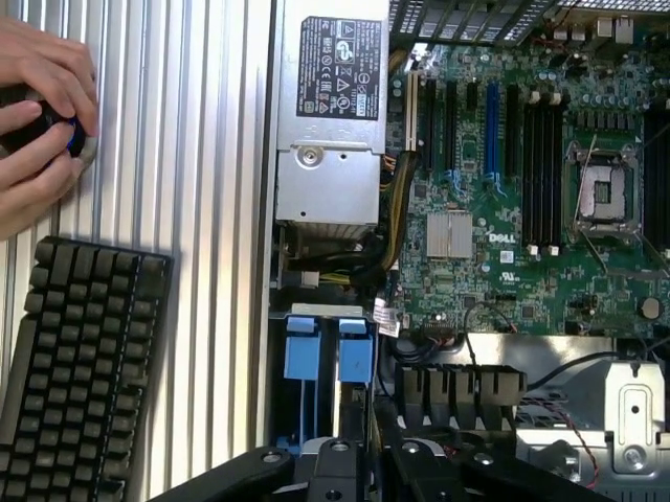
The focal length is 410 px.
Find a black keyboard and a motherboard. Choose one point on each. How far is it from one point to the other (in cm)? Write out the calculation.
Black keyboard: at (73, 408), depth: about 36.3 cm
Motherboard: at (538, 217), depth: about 39.4 cm
Gap in the image plane: about 46.3 cm
Depth gap = 39.4 - 36.3 = 3.1 cm
Total distance = sqrt(gap in the image plane^2 + depth gap^2) = sqrt(46.3^2 + 3.1^2) = 46.4 cm
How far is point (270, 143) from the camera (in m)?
0.245
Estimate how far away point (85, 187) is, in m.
0.406
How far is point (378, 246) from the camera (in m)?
0.346
